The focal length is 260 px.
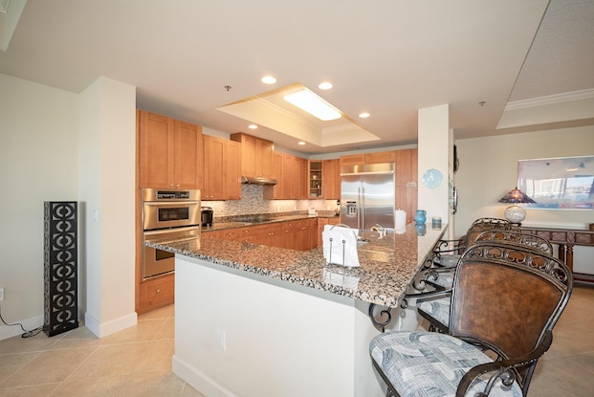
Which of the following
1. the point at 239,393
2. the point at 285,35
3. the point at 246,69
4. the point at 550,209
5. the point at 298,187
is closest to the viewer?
the point at 239,393

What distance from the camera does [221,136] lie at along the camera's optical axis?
4496 mm

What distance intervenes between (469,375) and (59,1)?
2.63 metres

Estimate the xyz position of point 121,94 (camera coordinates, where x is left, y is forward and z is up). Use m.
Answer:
(1.74, 2.53, 1.04)

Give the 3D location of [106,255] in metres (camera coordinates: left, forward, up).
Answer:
(1.83, 2.47, -0.55)

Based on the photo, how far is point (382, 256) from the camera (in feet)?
4.82

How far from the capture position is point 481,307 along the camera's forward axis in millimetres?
1237

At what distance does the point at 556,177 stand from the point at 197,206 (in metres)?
5.48

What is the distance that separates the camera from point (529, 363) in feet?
2.70

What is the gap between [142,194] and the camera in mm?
2808

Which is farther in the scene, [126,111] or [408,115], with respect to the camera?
[408,115]

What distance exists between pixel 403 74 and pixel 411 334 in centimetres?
216

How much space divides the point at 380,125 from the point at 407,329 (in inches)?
120

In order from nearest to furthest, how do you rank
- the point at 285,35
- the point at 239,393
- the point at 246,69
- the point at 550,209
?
the point at 239,393, the point at 285,35, the point at 246,69, the point at 550,209

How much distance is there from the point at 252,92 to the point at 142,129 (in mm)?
1295

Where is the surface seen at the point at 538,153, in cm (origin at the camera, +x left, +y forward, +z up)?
(-395, 421, 74)

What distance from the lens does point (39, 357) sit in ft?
6.90

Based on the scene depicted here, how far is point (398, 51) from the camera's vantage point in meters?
1.98

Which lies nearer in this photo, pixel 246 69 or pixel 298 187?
pixel 246 69

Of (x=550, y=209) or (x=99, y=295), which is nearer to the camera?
(x=99, y=295)

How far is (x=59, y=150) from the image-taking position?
269 cm

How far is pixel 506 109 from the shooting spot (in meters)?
3.96

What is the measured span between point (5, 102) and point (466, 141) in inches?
250
